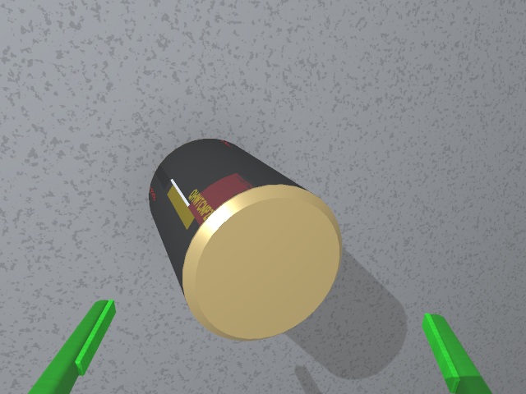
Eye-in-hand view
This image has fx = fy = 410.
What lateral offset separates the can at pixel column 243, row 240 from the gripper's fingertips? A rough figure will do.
left: 1cm
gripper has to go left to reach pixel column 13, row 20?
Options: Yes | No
Yes
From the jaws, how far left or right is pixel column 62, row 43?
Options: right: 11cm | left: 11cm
left: 11cm
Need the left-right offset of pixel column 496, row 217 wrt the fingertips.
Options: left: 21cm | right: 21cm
right: 21cm
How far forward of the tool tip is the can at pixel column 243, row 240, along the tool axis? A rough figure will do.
3cm
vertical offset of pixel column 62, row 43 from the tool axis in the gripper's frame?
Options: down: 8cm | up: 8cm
up: 8cm
